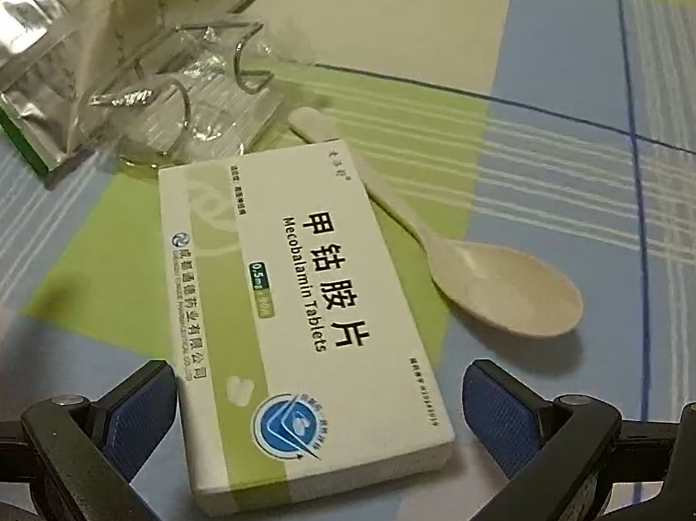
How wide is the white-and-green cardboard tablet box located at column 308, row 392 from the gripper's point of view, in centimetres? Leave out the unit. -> 7.0
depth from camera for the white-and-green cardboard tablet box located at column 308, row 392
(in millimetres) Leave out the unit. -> 158
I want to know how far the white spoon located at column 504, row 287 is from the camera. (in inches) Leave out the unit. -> 7.5
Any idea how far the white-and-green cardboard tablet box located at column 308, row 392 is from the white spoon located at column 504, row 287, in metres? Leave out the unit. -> 0.077
